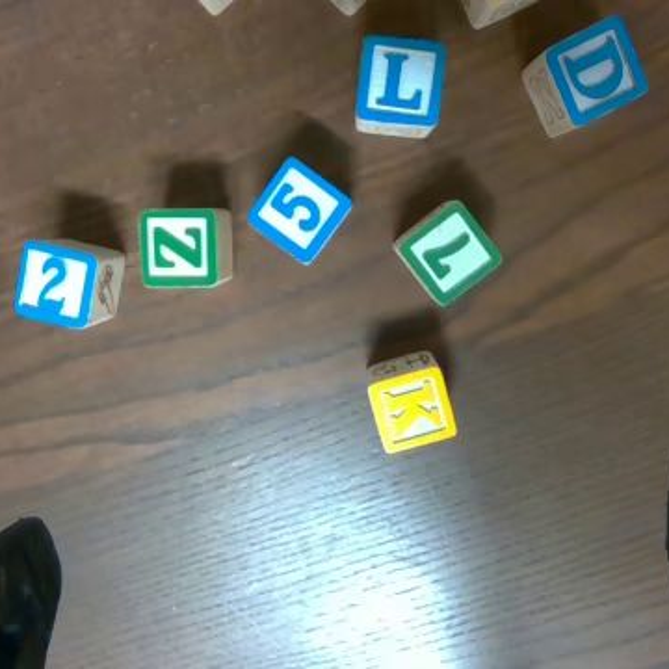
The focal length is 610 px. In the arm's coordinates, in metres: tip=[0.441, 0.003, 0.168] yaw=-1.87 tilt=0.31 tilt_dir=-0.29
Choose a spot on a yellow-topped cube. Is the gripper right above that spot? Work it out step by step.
Yellow-topped cube: at (407, 391)
Where the gripper would land: (349, 361)
Error right in the picture ≈ 0.023 m
Error up in the picture ≈ -0.007 m
Picture right, in the arm's axes = (cos(yaw), sin(yaw)) = (cos(-1.87), sin(-1.87)) = (-0.295, -0.956)
Picture up, in the arm's axes = (-sin(yaw), cos(yaw)) = (0.956, -0.295)
Move = error right * picture right + error up * picture up = 0.023 * (-0.295, -0.956) + (-0.007) * (0.956, -0.295) = (-0.013, -0.020) m
New position = tip + move = (0.441, 0.003) + (-0.013, -0.020) = (0.428, -0.017) m
Distance to move = sqrt((-0.013)^2 + (-0.020)^2) = 0.024 m
Lined up (within 0.02 m)? 0.024 >= 0.02, so no
